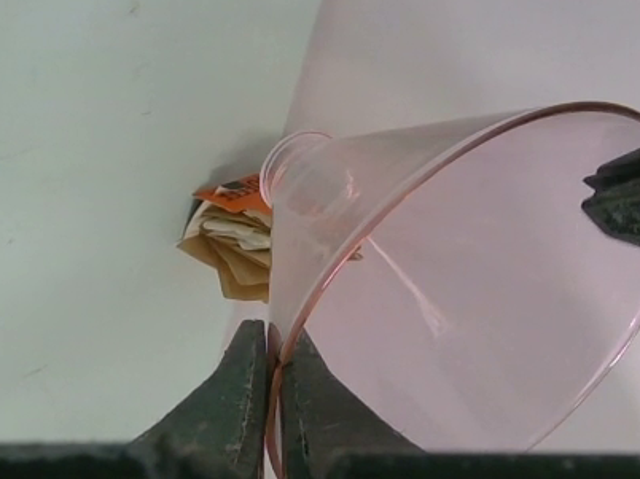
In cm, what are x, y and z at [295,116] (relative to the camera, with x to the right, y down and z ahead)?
(-2.9, -14.0, 72.0)

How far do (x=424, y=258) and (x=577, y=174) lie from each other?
0.051 m

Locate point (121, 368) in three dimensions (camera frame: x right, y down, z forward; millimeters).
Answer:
(-207, 134, 633)

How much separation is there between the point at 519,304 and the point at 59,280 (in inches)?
16.34

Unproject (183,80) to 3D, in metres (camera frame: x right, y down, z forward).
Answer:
(-0.117, -0.136, 0.529)

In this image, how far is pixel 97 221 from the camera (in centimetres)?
50.9

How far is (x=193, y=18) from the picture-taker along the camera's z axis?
50.7 centimetres

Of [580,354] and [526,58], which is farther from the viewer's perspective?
[526,58]

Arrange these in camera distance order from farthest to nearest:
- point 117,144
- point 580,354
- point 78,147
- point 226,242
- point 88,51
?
point 226,242
point 117,144
point 78,147
point 88,51
point 580,354

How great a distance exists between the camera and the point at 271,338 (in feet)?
0.409

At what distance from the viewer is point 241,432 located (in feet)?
0.259

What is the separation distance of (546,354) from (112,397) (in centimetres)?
55.5

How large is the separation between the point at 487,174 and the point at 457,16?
506mm

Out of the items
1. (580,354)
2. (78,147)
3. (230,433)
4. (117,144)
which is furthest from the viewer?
(117,144)

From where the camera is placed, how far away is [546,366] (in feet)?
0.606

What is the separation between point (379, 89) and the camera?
67.3 centimetres

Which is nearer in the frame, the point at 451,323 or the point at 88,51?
the point at 451,323

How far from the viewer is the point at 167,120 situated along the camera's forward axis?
53.3cm

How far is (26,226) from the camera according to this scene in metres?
0.442

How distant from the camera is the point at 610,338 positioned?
178 millimetres

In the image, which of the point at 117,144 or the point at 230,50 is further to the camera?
the point at 230,50

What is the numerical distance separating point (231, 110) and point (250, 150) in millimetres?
71

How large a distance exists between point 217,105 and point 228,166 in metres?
0.079
